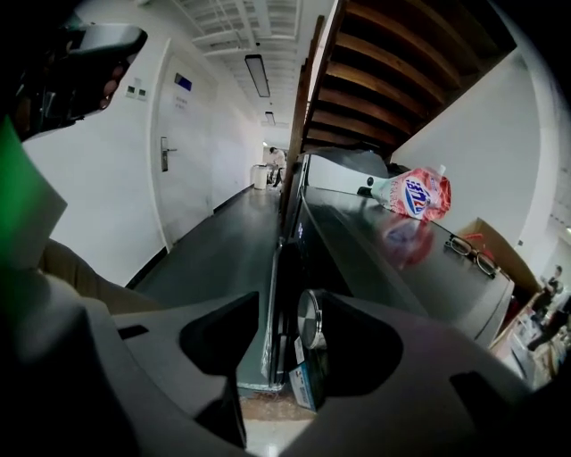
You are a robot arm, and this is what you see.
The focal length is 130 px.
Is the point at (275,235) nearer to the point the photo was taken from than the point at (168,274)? no
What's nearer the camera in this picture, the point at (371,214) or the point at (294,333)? the point at (294,333)
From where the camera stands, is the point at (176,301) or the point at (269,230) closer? the point at (176,301)
